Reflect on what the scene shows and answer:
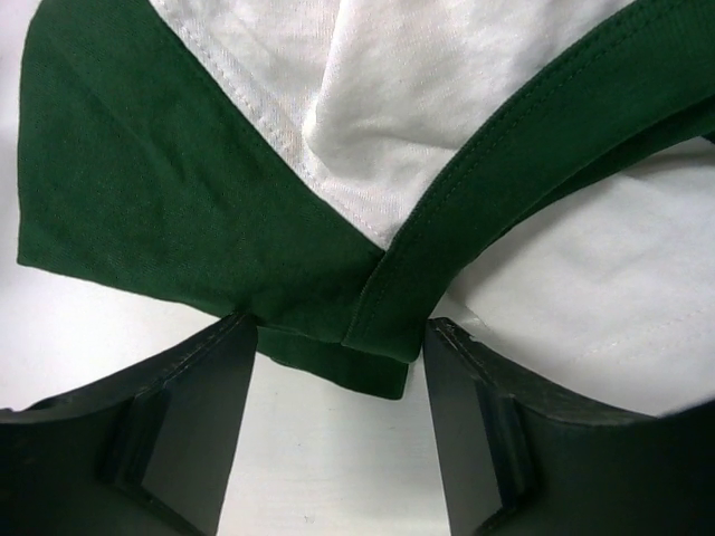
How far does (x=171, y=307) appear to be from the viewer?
0.226 m

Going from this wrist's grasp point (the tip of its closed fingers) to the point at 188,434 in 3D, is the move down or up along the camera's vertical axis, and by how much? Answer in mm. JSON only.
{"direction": "down", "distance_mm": 17}

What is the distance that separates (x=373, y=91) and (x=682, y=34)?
0.066 m

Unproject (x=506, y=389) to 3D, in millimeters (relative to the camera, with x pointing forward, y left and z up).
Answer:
(82, -29, -22)

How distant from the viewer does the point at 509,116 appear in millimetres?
106

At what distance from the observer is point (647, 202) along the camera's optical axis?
0.406ft

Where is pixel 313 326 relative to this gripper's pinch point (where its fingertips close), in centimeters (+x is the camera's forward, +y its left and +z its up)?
(0.0, 0.8, -0.1)

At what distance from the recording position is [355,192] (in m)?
0.132

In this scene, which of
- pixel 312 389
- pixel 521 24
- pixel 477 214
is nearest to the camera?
pixel 521 24

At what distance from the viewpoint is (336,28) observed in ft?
0.350

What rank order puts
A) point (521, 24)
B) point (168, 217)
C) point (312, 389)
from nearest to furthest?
point (521, 24), point (168, 217), point (312, 389)

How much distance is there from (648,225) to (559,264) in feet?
0.086

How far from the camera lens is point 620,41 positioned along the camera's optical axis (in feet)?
0.303

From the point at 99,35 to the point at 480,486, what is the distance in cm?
15.5

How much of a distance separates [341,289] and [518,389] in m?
0.070

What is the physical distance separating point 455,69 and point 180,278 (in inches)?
4.05

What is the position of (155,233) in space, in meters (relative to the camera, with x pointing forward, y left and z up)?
(0.141, 0.064, 0.013)

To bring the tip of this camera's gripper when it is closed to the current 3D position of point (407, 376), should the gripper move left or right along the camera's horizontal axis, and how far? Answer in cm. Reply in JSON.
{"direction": "right", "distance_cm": 2.7}

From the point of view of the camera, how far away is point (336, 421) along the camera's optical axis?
0.186 metres

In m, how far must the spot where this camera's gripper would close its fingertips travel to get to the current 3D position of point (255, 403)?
0.082

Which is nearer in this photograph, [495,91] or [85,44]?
[495,91]

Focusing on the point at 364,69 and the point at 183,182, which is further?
the point at 183,182

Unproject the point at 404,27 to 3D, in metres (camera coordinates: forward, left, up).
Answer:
(0.102, -0.012, 0.059)

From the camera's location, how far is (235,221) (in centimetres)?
14.0

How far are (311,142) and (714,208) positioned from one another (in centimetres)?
11.4

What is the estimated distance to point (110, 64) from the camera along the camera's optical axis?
0.424 ft

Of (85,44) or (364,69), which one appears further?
(85,44)
